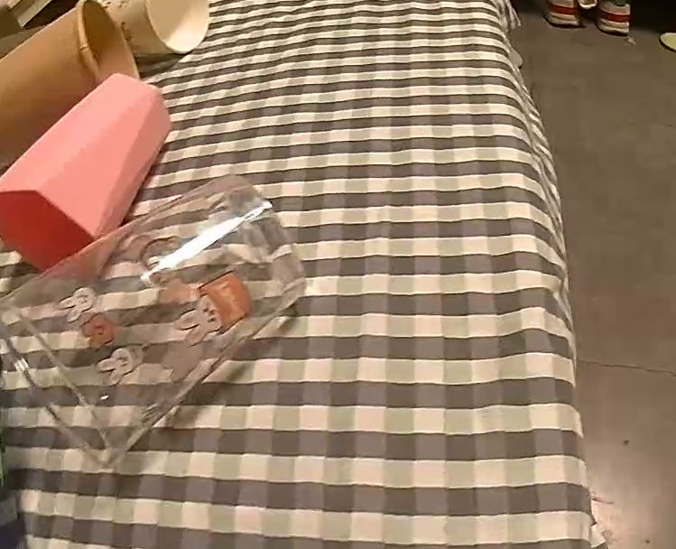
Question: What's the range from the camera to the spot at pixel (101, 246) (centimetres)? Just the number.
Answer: 17.2

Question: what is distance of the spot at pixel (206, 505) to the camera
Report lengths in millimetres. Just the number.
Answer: 174

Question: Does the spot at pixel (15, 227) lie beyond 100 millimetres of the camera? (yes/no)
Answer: yes

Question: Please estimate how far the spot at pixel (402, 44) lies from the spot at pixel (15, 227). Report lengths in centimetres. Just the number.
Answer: 23.9

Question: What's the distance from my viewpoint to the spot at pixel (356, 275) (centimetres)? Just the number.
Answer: 22.1

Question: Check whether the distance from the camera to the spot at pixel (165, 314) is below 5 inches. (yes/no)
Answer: no

